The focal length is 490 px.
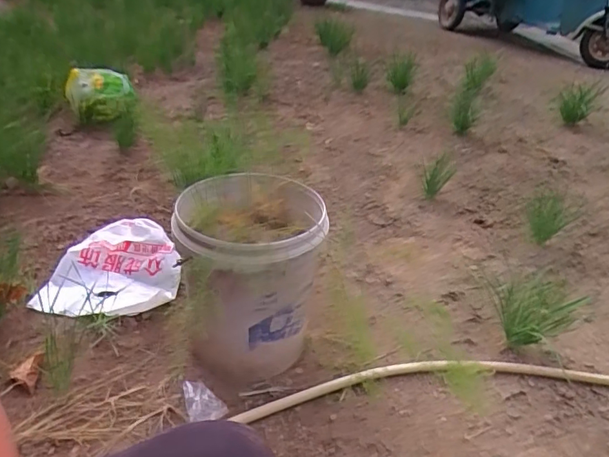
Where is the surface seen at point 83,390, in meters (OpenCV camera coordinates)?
(-0.451, 0.330, 0.979)

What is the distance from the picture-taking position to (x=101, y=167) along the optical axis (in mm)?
1876

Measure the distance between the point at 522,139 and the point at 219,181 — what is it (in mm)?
1578

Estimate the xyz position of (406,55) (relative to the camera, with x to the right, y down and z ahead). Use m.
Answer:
(0.530, -0.903, 2.577)

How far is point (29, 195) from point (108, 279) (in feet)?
1.803

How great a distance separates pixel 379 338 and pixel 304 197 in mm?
385

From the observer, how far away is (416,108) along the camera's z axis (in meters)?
2.287

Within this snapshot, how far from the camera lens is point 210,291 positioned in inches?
27.97

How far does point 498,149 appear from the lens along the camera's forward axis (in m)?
2.112

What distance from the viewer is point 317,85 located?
270.0 centimetres

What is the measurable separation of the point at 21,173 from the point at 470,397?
5.027 feet

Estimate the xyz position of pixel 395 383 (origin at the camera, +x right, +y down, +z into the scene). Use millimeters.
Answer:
(195, 332, 1056)

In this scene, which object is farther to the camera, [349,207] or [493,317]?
[349,207]

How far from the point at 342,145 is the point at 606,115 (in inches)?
57.34

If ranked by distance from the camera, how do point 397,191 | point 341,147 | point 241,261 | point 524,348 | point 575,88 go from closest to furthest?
point 241,261 < point 524,348 < point 397,191 < point 341,147 < point 575,88

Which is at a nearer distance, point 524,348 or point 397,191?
point 524,348

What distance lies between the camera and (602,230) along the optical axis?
64.02 inches

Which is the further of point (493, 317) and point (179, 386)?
point (493, 317)

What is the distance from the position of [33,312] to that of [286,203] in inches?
26.18

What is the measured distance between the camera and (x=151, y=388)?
995mm

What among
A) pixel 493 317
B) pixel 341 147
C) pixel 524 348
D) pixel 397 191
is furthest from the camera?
pixel 341 147

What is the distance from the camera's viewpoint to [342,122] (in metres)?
2.347

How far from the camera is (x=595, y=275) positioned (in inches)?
56.98
